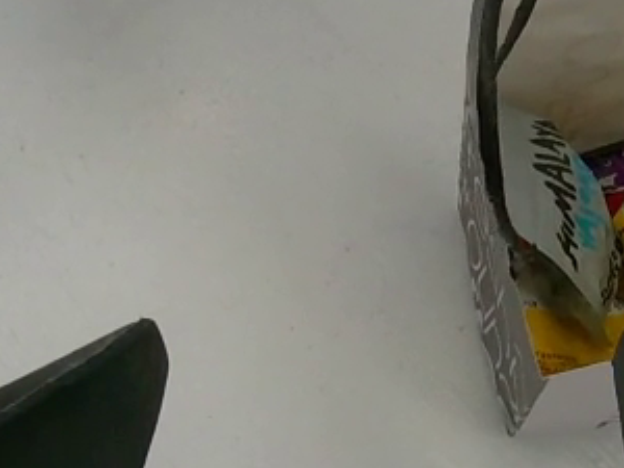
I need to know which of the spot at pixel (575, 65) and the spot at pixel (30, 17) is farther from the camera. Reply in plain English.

The spot at pixel (30, 17) is the more distant one.

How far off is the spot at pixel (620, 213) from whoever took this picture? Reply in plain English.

28.7 cm.

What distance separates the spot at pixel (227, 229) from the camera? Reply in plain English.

Close to 46.8 cm.

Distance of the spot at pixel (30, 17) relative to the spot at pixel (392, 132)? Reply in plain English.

Somewhere around 24.6 cm.

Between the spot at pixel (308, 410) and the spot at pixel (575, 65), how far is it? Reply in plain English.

Best guess: 22.3 cm.

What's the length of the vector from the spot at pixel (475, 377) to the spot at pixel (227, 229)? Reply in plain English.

Approximately 16.0 cm.

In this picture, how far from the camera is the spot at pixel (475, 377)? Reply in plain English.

Its depth is about 41.4 cm.

